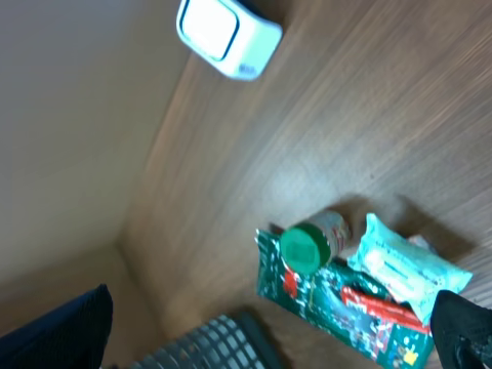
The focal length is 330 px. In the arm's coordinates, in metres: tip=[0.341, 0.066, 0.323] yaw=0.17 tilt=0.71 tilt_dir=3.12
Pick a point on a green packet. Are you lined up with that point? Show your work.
Green packet: at (399, 347)
Spot straight below the gripper: (482, 144)
Error right in the image ≈ -0.046 m
Error up in the image ≈ -0.282 m
Image right, in the arm's axes = (cos(yaw), sin(yaw)) = (cos(0.17), sin(0.17)) = (0.986, 0.169)
Image up, in the arm's axes = (-sin(yaw), cos(yaw)) = (-0.169, 0.986)
Move = error right · image right + error up · image up = -0.046 · (0.986, 0.169) + (-0.282) · (-0.169, 0.986) = (0.002, -0.286) m
New position = tip + move = (0.341, 0.066) + (0.002, -0.286) = (0.343, -0.220) m
Length of the move = √(0.002² + (-0.286)²) = 0.286 m
Lined up (within 0.02 m)? 0.286 ≥ 0.02, so no
